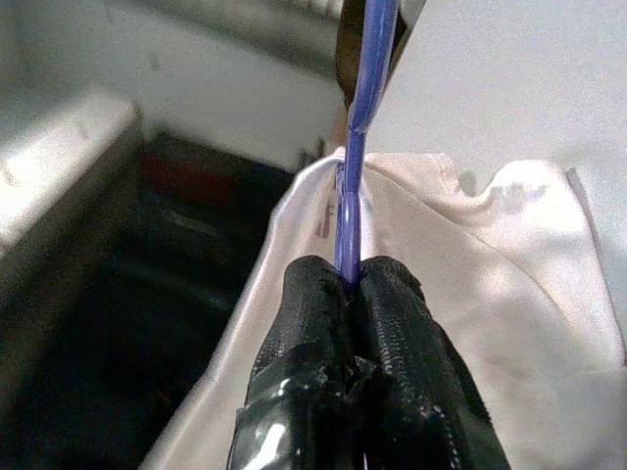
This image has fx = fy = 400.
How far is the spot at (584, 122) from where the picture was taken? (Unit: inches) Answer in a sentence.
The distance from the camera to the spot at (584, 122) is 7.3 in.

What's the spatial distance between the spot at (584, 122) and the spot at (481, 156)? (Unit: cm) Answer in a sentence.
distance from the spot at (584, 122) to the spot at (481, 156) is roughly 8.2 cm

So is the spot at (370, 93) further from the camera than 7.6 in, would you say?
No

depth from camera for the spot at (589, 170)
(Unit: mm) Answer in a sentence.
The estimated depth of the spot at (589, 170) from the camera is 175 mm.

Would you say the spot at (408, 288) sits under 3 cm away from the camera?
No

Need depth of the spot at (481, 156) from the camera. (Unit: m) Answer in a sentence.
The estimated depth of the spot at (481, 156) from the camera is 0.266 m.

